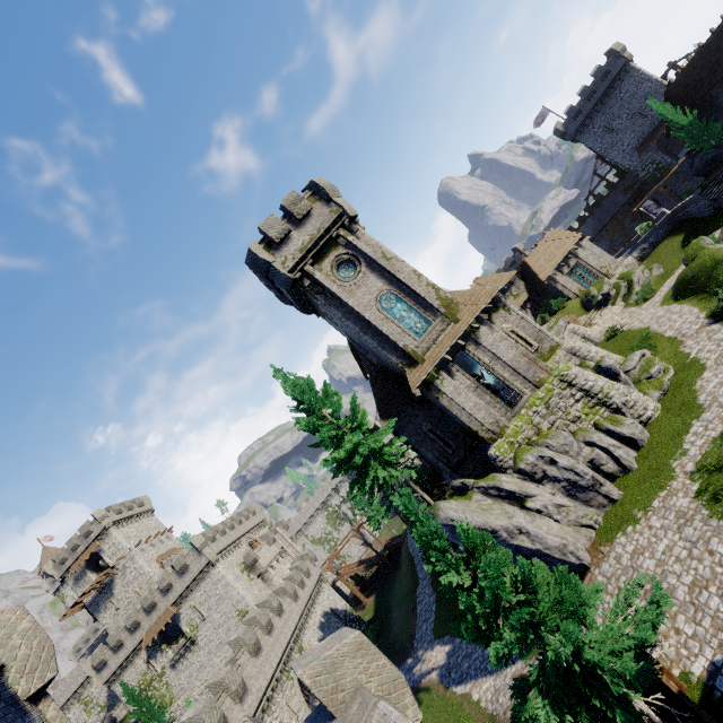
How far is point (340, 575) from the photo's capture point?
2057 inches

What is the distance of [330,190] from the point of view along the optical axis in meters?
24.5

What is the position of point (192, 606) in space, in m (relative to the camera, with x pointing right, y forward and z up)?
(-21.65, 46.34, -31.35)

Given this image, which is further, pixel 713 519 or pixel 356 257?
pixel 356 257

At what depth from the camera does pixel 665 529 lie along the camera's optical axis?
14.3 metres

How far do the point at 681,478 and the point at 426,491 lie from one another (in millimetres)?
16851

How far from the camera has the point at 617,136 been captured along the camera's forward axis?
53438mm

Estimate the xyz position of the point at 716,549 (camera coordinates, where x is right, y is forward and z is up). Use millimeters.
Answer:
(11909, 12117, -6305)

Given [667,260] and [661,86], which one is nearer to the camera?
[667,260]

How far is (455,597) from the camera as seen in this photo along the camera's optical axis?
101 ft

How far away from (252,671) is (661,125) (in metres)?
78.5

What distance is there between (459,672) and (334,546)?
199 ft

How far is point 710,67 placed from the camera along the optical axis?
34.3 metres

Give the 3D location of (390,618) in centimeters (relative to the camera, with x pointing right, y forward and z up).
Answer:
(317, 3978, -2828)

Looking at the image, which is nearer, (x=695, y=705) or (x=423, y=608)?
(x=695, y=705)

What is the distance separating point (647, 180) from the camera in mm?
53750

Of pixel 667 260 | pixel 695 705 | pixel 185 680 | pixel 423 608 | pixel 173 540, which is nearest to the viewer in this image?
pixel 695 705

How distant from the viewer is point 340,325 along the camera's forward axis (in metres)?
25.8

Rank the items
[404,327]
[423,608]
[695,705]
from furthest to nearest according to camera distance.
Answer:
[423,608]
[404,327]
[695,705]

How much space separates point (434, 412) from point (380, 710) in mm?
20238

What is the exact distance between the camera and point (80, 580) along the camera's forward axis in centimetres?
5347

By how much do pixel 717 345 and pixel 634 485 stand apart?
9.31 m

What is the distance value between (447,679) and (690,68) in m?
58.4
